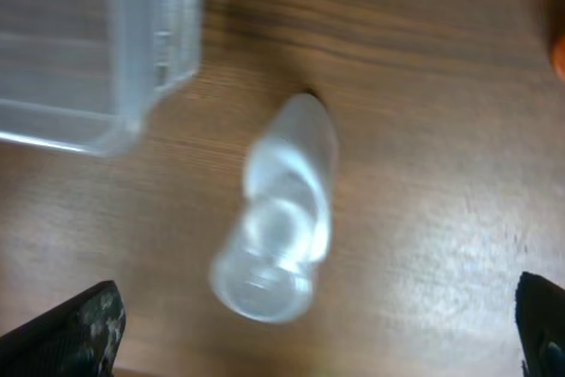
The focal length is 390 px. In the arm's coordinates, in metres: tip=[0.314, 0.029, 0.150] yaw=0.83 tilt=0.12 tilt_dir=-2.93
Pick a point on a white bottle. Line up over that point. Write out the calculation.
White bottle: pixel (271, 256)
Where the gripper would land: (319, 197)
Gap right in the picture ~ -0.013 m
Gap up in the picture ~ -0.009 m
Picture right, in the arm's axes = (cos(yaw), sin(yaw)) = (cos(0.83), sin(0.83)) = (0.675, 0.738)
Picture up, in the arm's axes = (-sin(yaw), cos(yaw)) = (-0.738, 0.675)
Move = gap right * picture right + gap up * picture up = -0.013 * (0.675, 0.738) + (-0.009) * (-0.738, 0.675) = (-0.002, -0.016) m
Target = tip + move = (0.314, 0.029) + (-0.002, -0.016) = (0.312, 0.013) m
Distance to move = sqrt((-0.002)**2 + (-0.016)**2) = 0.016 m
Lined up to begin with (within 0.02 m)? 0.016 < 0.02, so yes
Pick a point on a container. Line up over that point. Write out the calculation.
Container: pixel (62, 22)
Where the gripper would land: (319, 197)
Gap right in the picture ~ -0.167 m
Gap up in the picture ~ 0.061 m
Picture right, in the arm's axes = (cos(yaw), sin(yaw)) = (cos(0.83), sin(0.83)) = (0.675, 0.738)
Picture up, in the arm's axes = (-sin(yaw), cos(yaw)) = (-0.738, 0.675)
Move = gap right * picture right + gap up * picture up = -0.167 * (0.675, 0.738) + 0.061 * (-0.738, 0.675) = (-0.158, -0.082) m
Target = tip + move = (0.314, 0.029) + (-0.158, -0.082) = (0.156, -0.053) m
Distance to move = sqrt((-0.158)**2 + (-0.082)**2) = 0.178 m
Lined up to begin with (within 0.02 m)? 0.178 >= 0.02, so no
